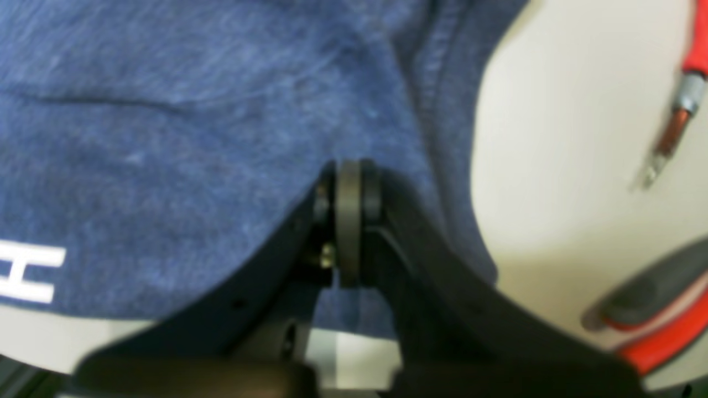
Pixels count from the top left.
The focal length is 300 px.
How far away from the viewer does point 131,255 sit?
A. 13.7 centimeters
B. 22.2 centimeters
A.

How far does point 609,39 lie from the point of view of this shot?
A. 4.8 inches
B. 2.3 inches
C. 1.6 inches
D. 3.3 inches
A.

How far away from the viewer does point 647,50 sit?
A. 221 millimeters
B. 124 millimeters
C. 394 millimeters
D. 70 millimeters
B.

